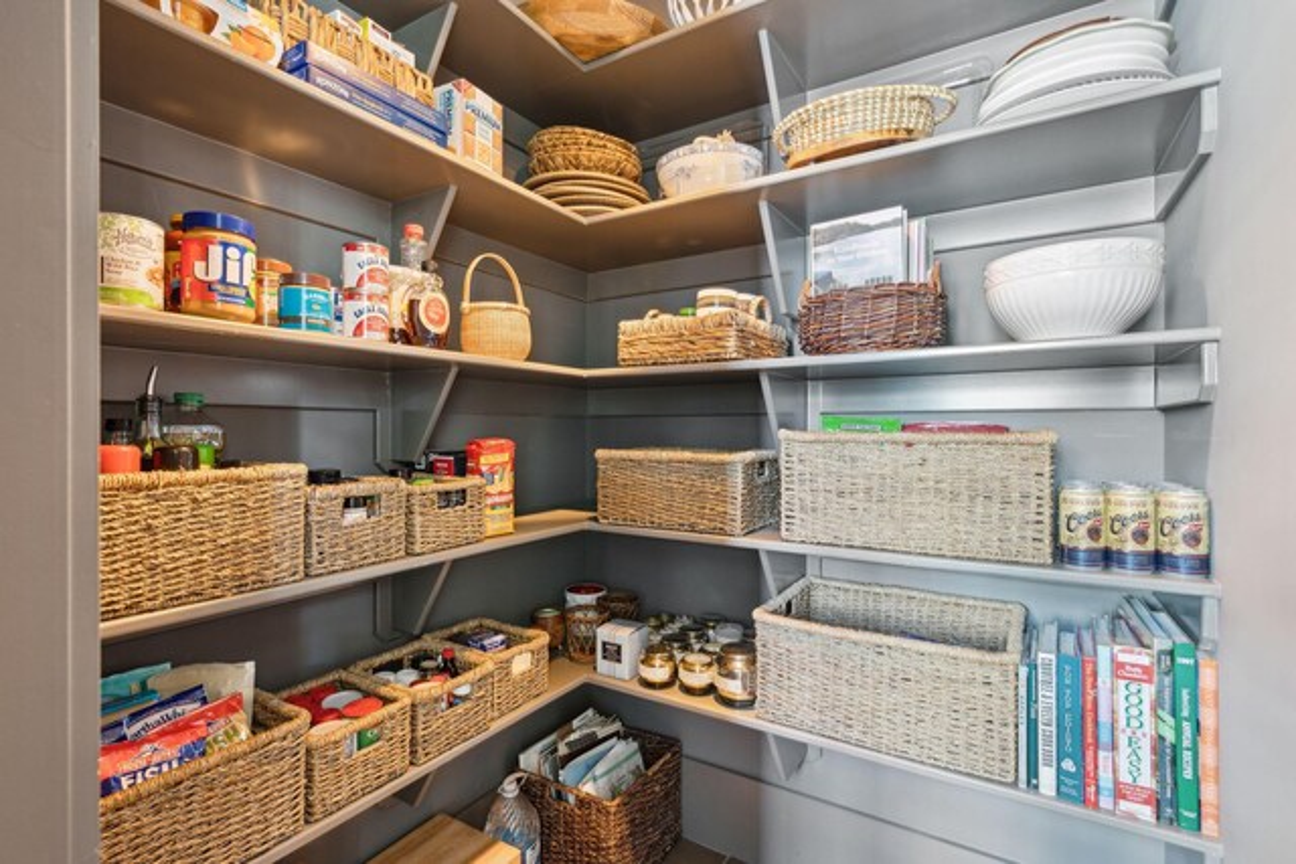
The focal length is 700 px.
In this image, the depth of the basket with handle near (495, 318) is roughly 1269 mm.
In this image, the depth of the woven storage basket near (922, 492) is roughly 1124 mm.
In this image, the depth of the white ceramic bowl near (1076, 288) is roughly 984 mm.
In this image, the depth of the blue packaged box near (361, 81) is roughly 1016 mm.
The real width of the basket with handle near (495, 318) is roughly 129 mm.
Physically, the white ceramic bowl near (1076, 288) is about 254 mm in length.
